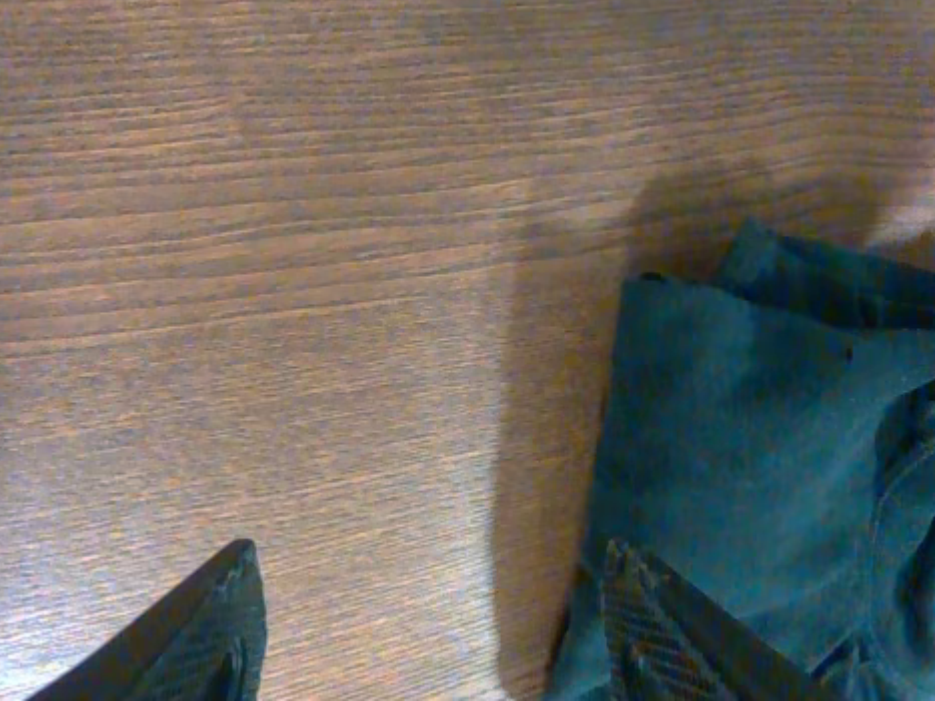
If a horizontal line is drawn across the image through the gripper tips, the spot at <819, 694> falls below it.
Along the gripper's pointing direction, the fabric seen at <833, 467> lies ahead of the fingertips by 3.2 in.
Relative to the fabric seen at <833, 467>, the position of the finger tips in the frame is lower.
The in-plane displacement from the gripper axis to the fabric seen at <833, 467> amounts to 4.6 in to the right and 1.7 in down.
